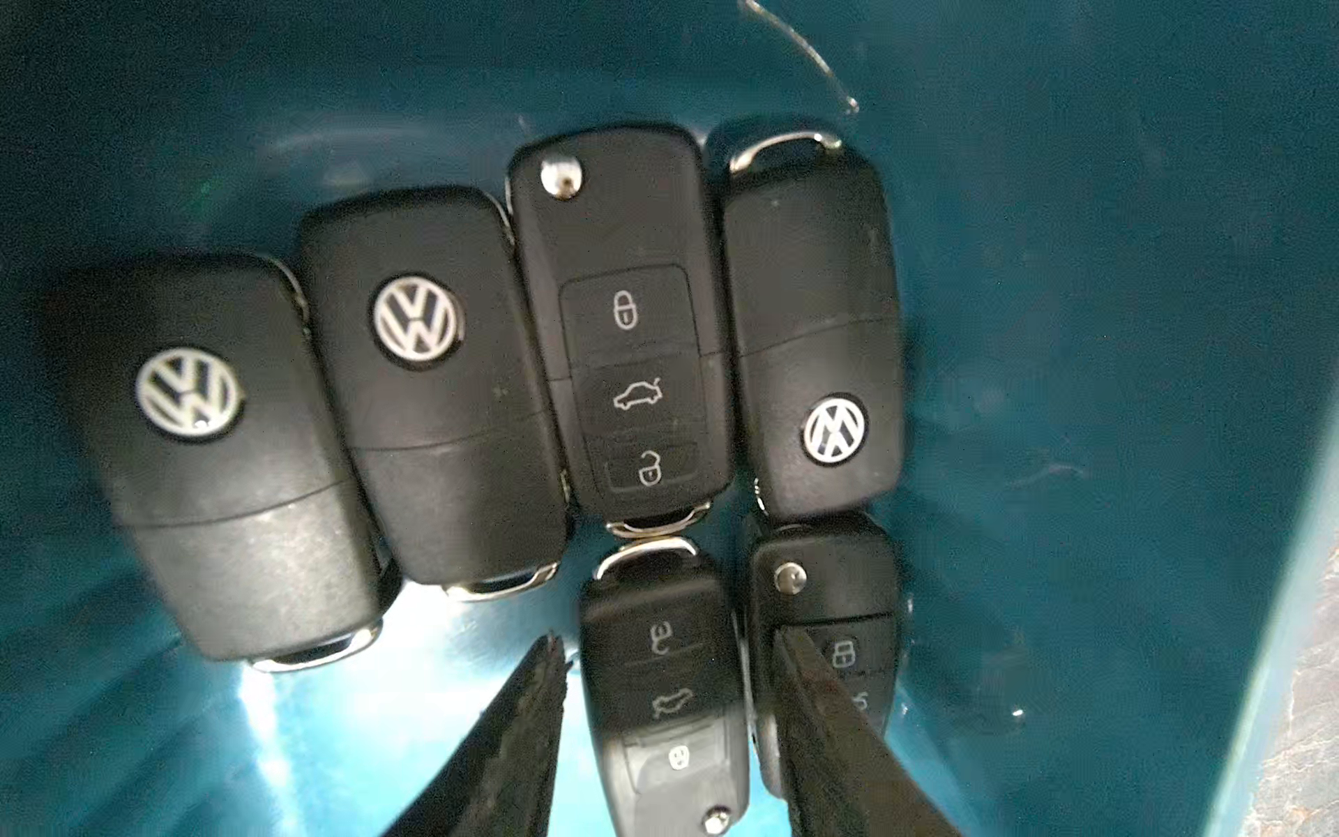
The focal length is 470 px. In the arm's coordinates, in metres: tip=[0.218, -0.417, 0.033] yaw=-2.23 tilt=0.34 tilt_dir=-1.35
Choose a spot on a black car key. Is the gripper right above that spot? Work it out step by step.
Black car key: pixel (662, 672)
Going straight down, the gripper lands at: (668, 666)
Error right in the picture: about -0.002 m
Error up in the picture: about 0.001 m
Picture right, in the arm's axes = (cos(yaw), sin(yaw)) = (cos(-2.23), sin(-2.23)) = (-0.612, -0.790)
Picture up, in the arm's axes = (-sin(yaw), cos(yaw)) = (0.790, -0.612)
Move = error right * picture right + error up * picture up = -0.002 * (-0.612, -0.790) + 0.001 * (0.790, -0.612) = (0.002, 0.001) m
Goal = tip + move = (0.218, -0.417) + (0.002, 0.001) = (0.220, -0.416) m
Length of the move = sqrt(0.002^2 + 0.001^2) = 0.002 m
Lined up (within 0.02 m)? 0.002 < 0.02, so yes
